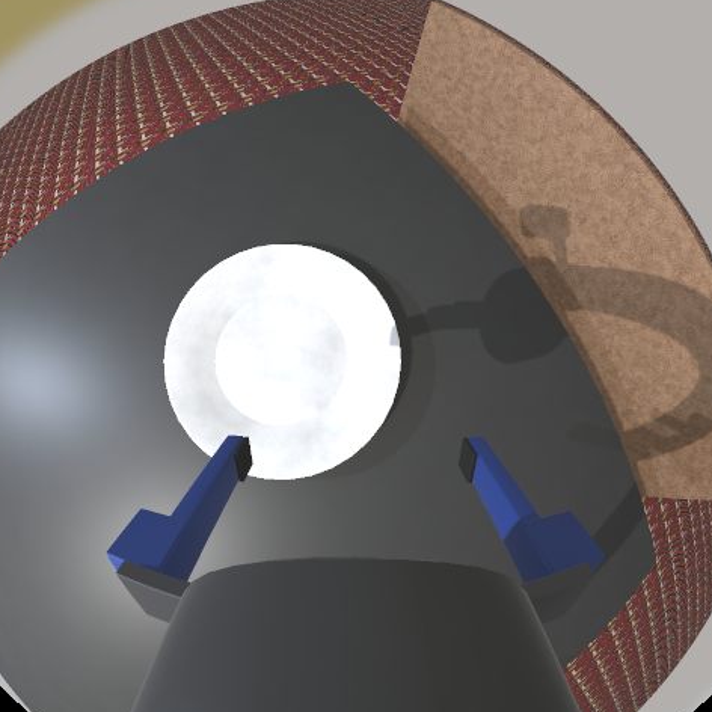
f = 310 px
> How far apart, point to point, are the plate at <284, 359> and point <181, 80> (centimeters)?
253.4 cm or so.
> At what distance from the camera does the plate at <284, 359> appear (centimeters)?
The plate at <284, 359> sits about 31.3 cm away.
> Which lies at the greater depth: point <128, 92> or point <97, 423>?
Point <128, 92>, it's more distant.
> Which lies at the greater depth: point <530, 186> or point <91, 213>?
It would be point <530, 186>.
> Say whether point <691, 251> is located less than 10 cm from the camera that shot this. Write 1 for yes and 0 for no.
0
